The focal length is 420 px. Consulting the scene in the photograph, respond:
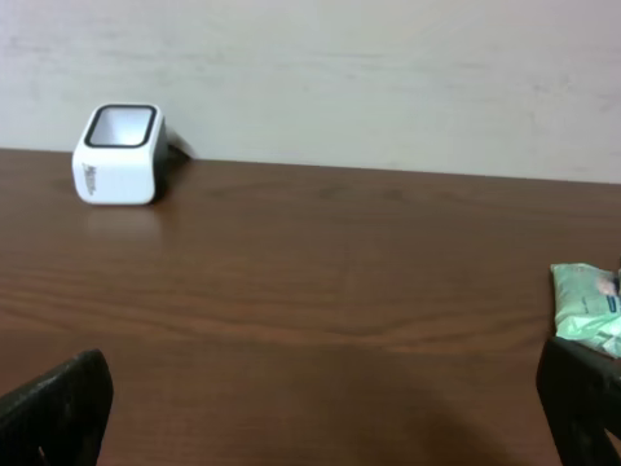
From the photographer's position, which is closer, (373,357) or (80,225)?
(373,357)

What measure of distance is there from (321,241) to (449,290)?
0.139 meters

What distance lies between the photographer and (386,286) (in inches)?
15.30

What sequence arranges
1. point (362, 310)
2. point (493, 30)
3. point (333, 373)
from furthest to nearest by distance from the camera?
point (493, 30), point (362, 310), point (333, 373)

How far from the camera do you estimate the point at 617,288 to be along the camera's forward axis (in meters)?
0.347

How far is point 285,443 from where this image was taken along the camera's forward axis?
0.256 meters

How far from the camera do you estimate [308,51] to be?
503mm

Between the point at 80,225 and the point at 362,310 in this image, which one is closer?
the point at 362,310

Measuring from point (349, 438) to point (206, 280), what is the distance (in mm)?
192

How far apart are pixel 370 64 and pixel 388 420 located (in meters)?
0.406

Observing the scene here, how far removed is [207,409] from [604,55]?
1.922 ft

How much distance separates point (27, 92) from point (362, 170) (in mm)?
461

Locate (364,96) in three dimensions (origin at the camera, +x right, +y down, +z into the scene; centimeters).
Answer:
(6.8, -17.3, 53.1)

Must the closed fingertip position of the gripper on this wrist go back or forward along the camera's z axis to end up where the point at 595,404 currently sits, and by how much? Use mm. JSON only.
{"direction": "back", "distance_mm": 21}

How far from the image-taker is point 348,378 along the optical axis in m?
0.298

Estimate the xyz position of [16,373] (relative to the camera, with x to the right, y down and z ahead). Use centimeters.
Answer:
(-20.2, 9.7, 28.9)

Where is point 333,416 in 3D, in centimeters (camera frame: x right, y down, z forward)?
(1.5, 11.9, 27.2)

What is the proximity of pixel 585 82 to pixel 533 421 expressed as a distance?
44.7 cm

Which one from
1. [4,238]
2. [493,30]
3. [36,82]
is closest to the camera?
[4,238]

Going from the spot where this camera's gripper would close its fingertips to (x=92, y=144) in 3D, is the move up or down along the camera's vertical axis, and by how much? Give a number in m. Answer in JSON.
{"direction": "up", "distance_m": 0.131}

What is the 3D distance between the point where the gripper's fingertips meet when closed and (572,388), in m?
0.052

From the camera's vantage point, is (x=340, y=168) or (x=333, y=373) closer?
(x=333, y=373)

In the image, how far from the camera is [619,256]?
0.440 metres

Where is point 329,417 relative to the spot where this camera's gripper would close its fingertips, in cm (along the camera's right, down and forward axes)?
(1.1, 8.5, 17.6)

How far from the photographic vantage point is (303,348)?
0.320 meters

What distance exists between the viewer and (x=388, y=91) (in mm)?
528

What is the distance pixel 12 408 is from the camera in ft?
0.219
